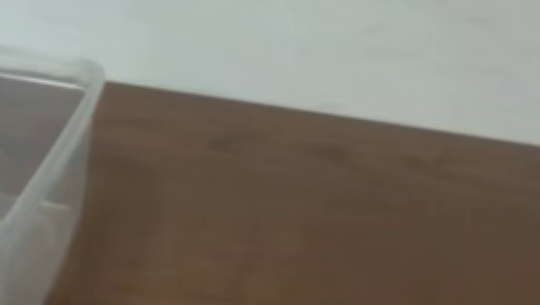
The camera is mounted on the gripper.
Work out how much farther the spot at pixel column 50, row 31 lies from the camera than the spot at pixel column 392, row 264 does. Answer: roughly 12.4 cm
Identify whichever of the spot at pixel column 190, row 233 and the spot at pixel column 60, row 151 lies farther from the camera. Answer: the spot at pixel column 190, row 233
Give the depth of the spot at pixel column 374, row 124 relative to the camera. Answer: roughly 62.8 cm
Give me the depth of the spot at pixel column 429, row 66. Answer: roughly 59.2 cm
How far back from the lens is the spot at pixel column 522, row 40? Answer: roughly 58.6 cm
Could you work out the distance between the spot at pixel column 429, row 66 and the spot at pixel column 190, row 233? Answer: roughly 28.2 cm
